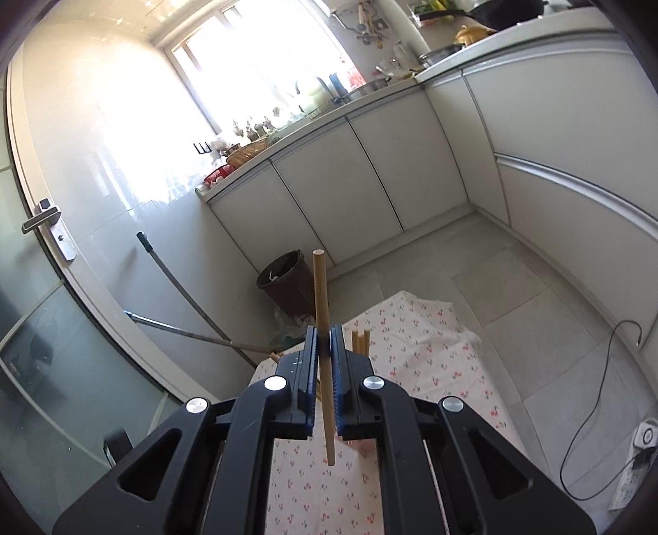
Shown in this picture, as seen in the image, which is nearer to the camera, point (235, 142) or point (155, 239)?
point (155, 239)

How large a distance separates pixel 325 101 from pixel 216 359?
4.798 ft

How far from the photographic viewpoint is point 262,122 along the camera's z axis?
1493 millimetres

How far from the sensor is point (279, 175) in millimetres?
1120

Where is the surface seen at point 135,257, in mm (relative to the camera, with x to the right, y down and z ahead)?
(-621, -50, 668)

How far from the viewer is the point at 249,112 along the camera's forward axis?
4.856 feet

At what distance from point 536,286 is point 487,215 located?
0.548 metres

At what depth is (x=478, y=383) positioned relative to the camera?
0.345 m

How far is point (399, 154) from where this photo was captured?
105.6 cm

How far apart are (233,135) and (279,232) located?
2.919ft

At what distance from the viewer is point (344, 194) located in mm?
1164

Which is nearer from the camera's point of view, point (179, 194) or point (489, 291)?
point (489, 291)

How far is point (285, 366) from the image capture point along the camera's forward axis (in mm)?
93

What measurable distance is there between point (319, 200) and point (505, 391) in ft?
3.545

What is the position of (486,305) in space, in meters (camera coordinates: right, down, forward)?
(0.561, 0.115, 0.743)

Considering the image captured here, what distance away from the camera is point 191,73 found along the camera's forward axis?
1307 mm

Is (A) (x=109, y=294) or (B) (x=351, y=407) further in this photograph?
(A) (x=109, y=294)

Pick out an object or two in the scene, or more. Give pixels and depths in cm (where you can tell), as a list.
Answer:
- bench (432,329): 49.1 cm
- single wooden chopstick (322,305)
